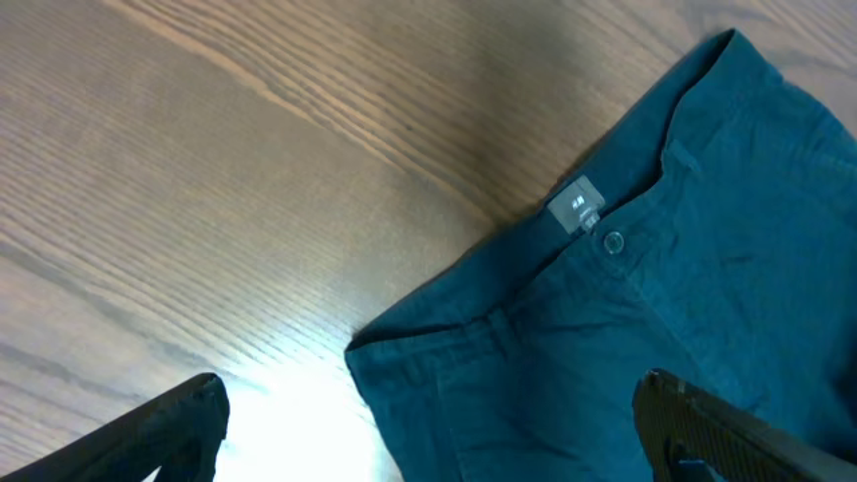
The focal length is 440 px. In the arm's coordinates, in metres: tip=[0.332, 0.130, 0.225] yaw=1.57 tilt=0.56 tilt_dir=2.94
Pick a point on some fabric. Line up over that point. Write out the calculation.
Fabric: pixel (700, 288)
Where the gripper would land: (390, 316)
Gap right in the picture ≈ 0.252 m
Gap up in the picture ≈ 0.022 m
Picture right, in the arm's axes = (cos(yaw), sin(yaw)) = (cos(1.57), sin(1.57)) = (0.001, 1.000)
Picture up, in the arm's axes = (-sin(yaw), cos(yaw)) = (-1.000, 0.001)
Move = gap right · picture right + gap up · picture up = 0.252 · (0.001, 1.000) + 0.022 · (-1.000, 0.001) = (-0.022, 0.252) m
Target = tip + move = (0.332, 0.130) + (-0.022, 0.252) = (0.310, 0.382) m
Distance to move = √((-0.022)² + 0.252²) = 0.253 m
Already lined up (within 0.02 m)? 0.253 ≥ 0.02, so no
